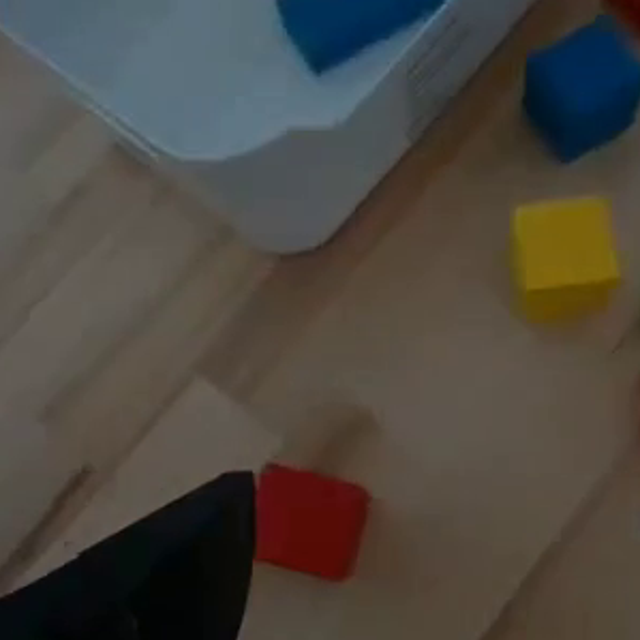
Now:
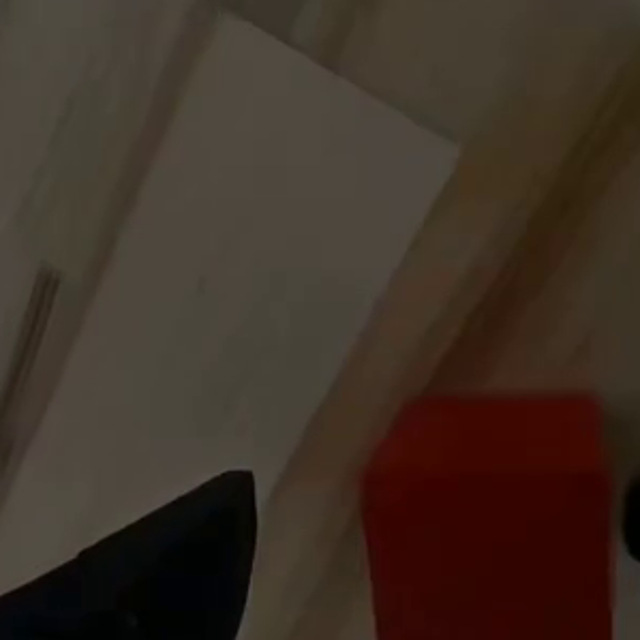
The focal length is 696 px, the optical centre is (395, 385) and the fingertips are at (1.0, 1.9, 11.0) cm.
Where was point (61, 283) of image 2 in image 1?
[92, 472]
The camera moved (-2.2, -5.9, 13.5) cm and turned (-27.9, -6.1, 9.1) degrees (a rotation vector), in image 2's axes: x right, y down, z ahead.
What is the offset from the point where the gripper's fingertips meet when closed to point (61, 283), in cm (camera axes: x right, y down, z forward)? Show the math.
Match in image 1: (92, 472)
Lens distortion: small
With the camera's turn undone = (92, 472) rotated by (27.9, 6.1, -9.1) degrees = (156, 169)
Shift in y = 169 - 283 = -114 px
Pixels from centre = 169 - 385 = -216 px
Depth = (focal length * move down - pixels from centre * move ahead) / shift = (696 * (-5.9) - (-216) * 13.5) / (-114) = (-4106.4 - (-2916)) / (-114) = -1190.4 / (-114) = 10.4 cm
Right of the camera = (x - centre x) * depth / focal length = (61 - 395) * 10.4 / 696 = -5.0 cm
Down from the camera = (y - centre y) * depth / focal length = (283 - 385) * 10.4 / 696 = -1.5 cm
Offset = (right, down, depth) - fingertips = (-5.0, -1.5, 10.4) - (1.0, 1.9, 11.0) = (-6.0, -3.4, -0.6) cm
Between the fingers? no
